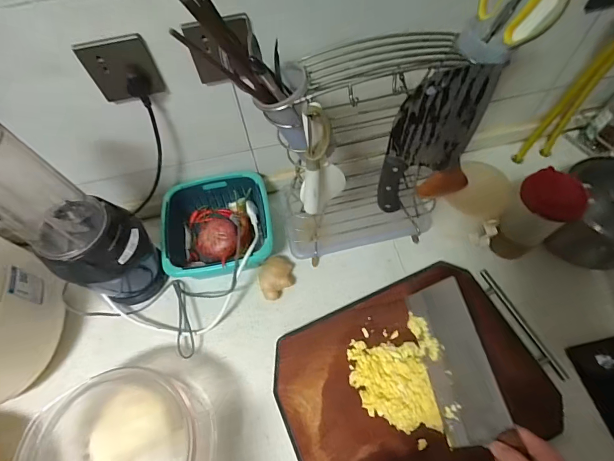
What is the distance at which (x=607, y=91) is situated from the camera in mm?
659

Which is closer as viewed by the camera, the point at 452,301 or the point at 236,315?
the point at 452,301

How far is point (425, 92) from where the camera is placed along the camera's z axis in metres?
0.38

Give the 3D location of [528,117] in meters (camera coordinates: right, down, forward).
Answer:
(0.438, -0.224, 0.693)

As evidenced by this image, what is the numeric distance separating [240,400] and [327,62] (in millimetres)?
511

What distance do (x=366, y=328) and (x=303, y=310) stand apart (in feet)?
0.37

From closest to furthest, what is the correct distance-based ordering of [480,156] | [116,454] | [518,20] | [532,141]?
1. [518,20]
2. [116,454]
3. [532,141]
4. [480,156]

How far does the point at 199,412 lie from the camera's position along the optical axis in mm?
569

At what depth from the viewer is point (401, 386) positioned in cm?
53.2

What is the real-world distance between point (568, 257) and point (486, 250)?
140mm

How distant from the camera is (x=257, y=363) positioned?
584 mm

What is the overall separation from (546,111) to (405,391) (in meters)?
0.57

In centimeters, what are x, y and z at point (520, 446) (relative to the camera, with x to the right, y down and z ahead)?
(23.9, 24.2, 39.7)

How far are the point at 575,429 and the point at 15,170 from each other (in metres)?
0.84

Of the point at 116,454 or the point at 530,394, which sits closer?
the point at 116,454

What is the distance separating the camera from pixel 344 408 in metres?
0.54

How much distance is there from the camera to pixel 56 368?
2.015 ft

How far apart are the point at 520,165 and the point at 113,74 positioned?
767 millimetres

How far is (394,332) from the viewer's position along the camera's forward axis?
58.0 centimetres

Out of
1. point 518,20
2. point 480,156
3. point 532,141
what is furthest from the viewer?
point 480,156

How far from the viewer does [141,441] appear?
0.48 meters

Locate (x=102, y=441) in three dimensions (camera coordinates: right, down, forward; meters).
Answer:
(-0.291, 0.300, 0.497)
